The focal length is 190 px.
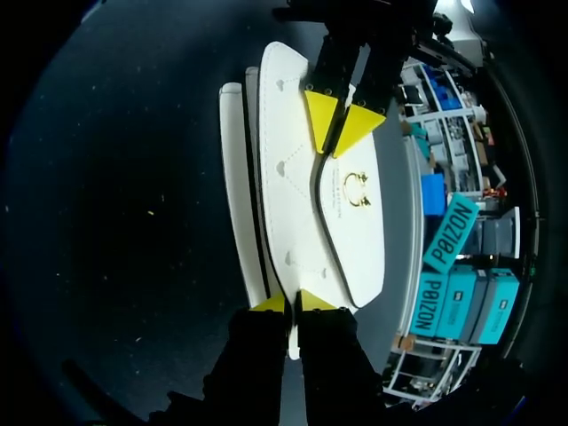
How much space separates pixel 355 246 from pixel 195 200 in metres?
0.117

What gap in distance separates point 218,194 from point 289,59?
0.350 ft

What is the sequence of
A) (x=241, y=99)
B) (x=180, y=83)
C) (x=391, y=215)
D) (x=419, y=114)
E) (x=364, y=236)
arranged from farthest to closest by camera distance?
(x=419, y=114), (x=391, y=215), (x=364, y=236), (x=241, y=99), (x=180, y=83)

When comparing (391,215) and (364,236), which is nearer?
(364,236)

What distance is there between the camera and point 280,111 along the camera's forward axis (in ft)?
0.309

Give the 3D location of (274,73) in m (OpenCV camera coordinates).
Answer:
(-0.012, -0.091, 0.089)

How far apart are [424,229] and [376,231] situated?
781mm

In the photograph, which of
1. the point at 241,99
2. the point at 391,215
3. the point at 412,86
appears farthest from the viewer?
the point at 412,86

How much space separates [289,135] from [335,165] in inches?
1.59

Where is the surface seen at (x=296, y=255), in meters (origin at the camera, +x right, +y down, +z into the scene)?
(0.002, 0.020, 0.106)

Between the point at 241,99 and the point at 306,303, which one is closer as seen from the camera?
the point at 306,303

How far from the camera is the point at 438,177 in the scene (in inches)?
25.56

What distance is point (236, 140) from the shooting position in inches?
4.35

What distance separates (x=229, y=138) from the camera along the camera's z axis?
10.8 cm

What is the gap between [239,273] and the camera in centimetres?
11.7

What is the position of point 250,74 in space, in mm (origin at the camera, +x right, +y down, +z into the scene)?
(-33, -112, 110)

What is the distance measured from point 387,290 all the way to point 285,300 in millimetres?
308

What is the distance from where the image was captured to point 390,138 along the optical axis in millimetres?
350

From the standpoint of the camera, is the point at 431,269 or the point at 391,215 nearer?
the point at 391,215

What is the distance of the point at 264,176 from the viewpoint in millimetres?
90

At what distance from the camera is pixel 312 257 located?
0.377 ft

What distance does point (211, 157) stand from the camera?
0.104m

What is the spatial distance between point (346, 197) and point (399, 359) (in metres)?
3.436
